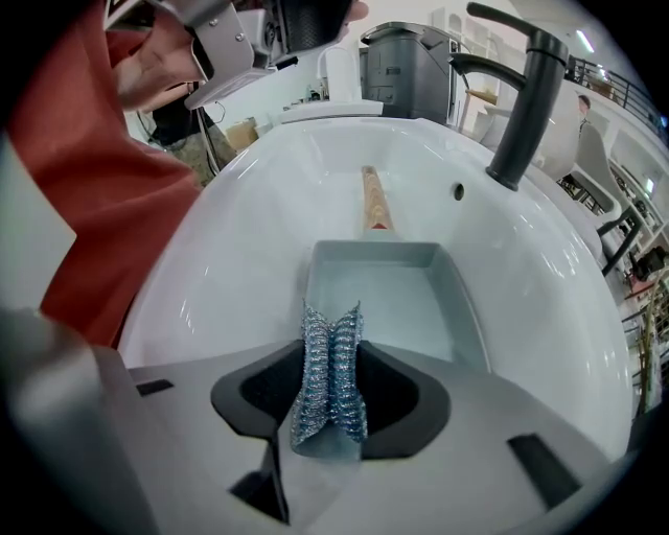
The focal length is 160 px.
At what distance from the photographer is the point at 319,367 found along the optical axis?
0.084 m

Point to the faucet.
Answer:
[527, 94]

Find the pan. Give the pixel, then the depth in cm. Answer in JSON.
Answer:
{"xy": [387, 297], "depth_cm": 17.8}

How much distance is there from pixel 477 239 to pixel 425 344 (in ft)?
0.401

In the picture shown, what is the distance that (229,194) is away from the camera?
13.1 cm

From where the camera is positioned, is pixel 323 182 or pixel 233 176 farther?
pixel 323 182

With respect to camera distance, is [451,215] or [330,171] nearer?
[451,215]

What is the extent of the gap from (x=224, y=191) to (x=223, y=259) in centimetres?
7.5

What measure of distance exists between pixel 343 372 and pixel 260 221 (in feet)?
0.527

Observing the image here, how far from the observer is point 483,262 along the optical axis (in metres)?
0.126

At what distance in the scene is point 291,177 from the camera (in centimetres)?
22.9

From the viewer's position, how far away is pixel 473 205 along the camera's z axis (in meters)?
0.131

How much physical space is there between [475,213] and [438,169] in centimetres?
8.8

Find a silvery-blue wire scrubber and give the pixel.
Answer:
[332, 371]

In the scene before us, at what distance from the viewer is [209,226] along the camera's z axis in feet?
0.355

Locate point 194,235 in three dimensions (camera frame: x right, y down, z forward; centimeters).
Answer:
(-11.2, -2.4, 9.9)

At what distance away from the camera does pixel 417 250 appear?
0.189m

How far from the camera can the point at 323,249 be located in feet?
0.663

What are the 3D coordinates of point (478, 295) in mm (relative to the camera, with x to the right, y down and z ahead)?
(148, 30, 130)

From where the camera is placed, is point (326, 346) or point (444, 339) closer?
point (326, 346)
